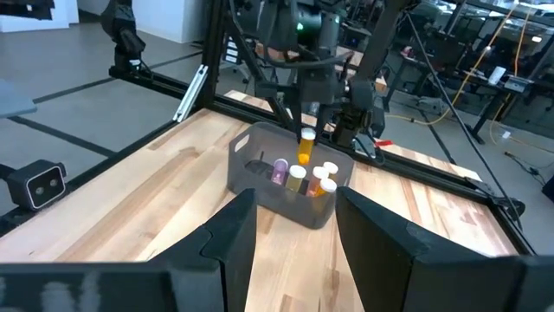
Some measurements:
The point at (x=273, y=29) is 0.253 meters above the table.
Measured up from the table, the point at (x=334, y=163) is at 0.061 meters.
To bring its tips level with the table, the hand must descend 0.238 meters.
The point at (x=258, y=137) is 0.052 meters above the table.
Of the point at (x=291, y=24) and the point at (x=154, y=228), the point at (x=291, y=24) is higher.
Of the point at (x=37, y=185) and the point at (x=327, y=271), the point at (x=37, y=185) is higher.
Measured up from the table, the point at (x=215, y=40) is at 0.161 meters.
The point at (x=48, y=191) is 0.027 meters above the table.
